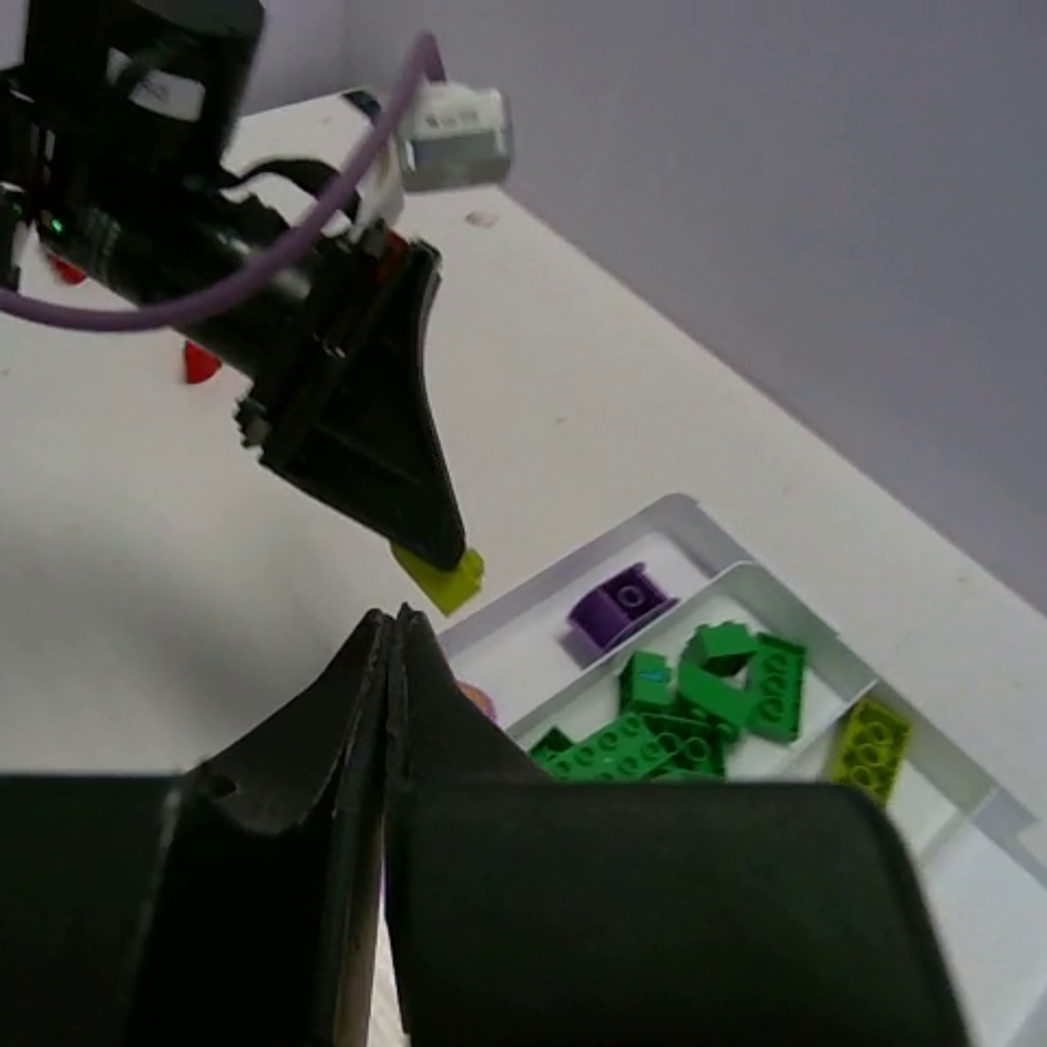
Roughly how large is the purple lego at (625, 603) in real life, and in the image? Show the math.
Physical span ≈ 5.5 cm
Edges: (578, 636), (654, 584)
Span in the image = sqrt((654 - 578)^2 + (636 - 584)^2) = 92 px
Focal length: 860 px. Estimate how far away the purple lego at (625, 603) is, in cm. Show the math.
Depth = focal length * physical span / span in the image = 860 * 5.5 / 92 = 51.4 cm
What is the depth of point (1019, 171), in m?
0.486
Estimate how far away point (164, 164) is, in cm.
29.1
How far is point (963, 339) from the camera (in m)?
0.550
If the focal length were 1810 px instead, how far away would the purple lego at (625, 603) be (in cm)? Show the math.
Depth = focal length * physical span / span in the image = 1810 * 5.5 / 92 = 108.2 cm
